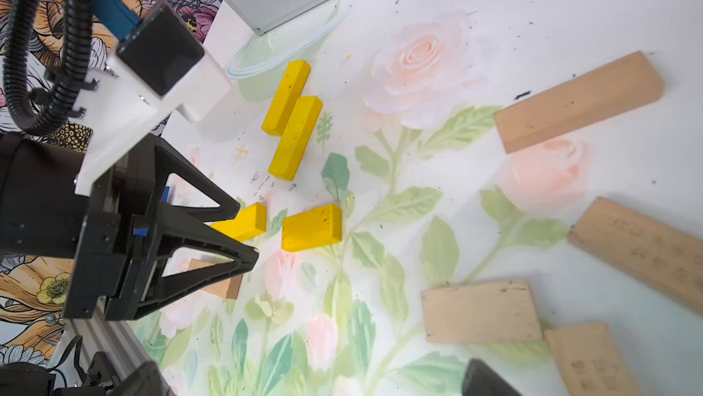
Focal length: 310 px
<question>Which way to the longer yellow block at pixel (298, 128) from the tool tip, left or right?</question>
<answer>left</answer>
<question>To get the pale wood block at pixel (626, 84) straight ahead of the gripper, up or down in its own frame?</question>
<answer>up</answer>
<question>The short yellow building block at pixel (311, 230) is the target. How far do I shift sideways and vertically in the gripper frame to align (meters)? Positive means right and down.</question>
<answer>[-0.002, 0.063]</answer>
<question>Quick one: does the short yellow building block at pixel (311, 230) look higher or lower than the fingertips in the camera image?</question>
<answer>higher</answer>
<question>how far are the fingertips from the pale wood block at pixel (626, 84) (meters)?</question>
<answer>0.221</answer>
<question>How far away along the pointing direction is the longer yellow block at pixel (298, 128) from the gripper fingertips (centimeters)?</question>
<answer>26.9</answer>
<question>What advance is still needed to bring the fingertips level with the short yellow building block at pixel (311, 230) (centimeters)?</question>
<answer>17.3</answer>
